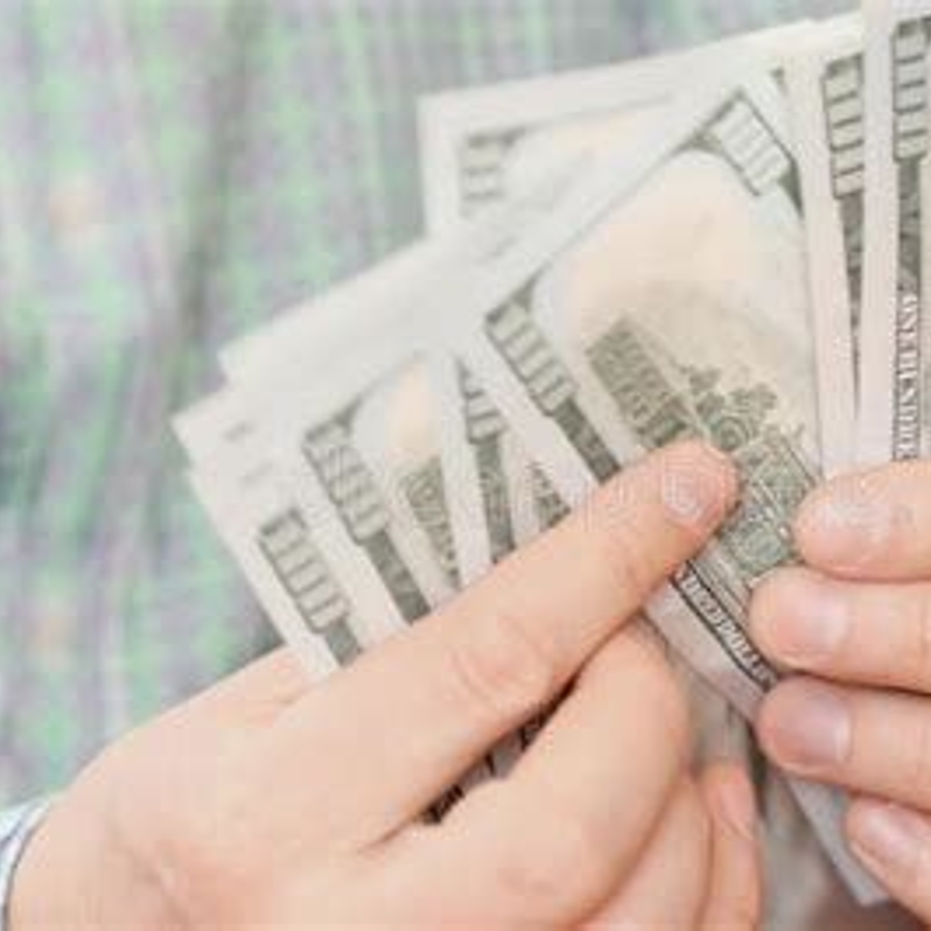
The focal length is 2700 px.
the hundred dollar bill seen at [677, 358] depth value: 42 cm
